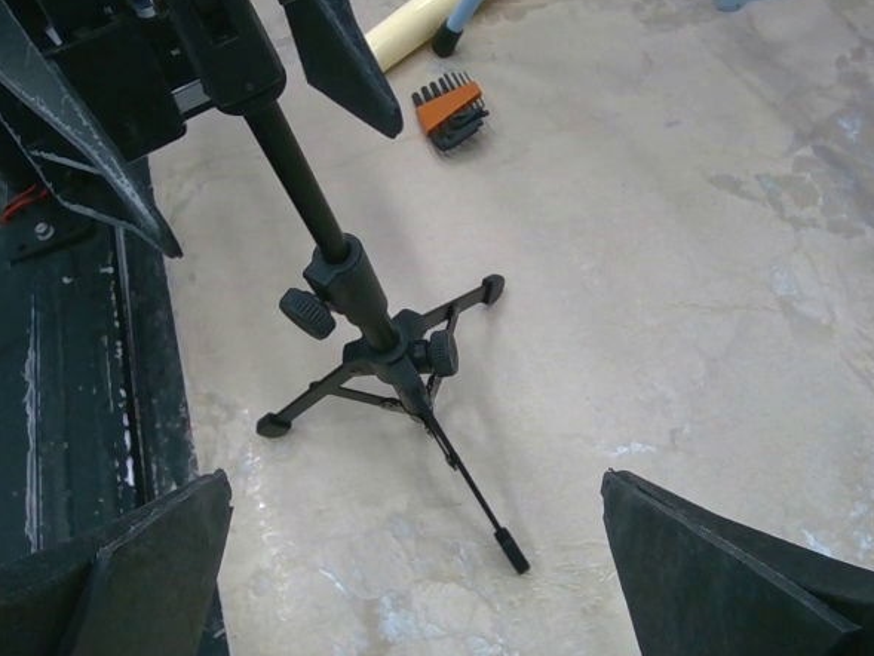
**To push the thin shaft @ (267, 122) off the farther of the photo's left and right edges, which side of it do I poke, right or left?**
Left.

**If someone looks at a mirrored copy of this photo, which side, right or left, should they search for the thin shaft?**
Right.

